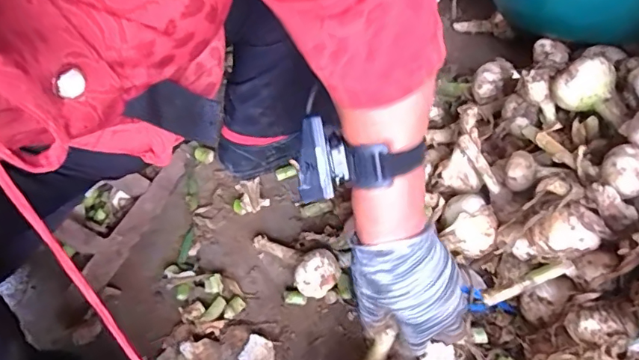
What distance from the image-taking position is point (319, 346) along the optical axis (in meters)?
0.502

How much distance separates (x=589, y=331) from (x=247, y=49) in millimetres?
421

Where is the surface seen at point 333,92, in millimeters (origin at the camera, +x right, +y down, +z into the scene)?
(10, -64, 354)

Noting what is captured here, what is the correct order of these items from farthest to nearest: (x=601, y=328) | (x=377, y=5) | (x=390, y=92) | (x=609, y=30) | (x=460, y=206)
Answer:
(x=609, y=30) → (x=460, y=206) → (x=601, y=328) → (x=390, y=92) → (x=377, y=5)

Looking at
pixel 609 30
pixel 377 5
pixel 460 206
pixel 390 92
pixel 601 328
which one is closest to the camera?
pixel 377 5

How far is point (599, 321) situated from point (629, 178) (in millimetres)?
121

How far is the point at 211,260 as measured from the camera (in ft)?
1.944

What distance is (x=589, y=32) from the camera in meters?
0.581

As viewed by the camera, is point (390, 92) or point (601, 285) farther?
point (601, 285)

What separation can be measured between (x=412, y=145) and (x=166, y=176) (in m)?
0.408

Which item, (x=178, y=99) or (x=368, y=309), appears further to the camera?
(x=368, y=309)

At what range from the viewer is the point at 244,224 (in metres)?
0.629

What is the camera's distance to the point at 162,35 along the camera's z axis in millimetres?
212

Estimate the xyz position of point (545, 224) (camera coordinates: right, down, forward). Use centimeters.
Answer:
(19.9, 3.9, 41.9)

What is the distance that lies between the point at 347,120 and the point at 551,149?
0.228 m

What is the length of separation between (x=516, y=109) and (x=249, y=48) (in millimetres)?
307

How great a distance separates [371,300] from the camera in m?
0.417

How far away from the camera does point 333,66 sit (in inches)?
13.19

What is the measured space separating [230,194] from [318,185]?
0.952 ft

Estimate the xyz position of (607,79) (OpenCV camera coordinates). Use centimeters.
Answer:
(28.0, -9.7, 46.2)

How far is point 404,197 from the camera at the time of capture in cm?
37.9

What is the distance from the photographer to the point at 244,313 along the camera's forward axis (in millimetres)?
536
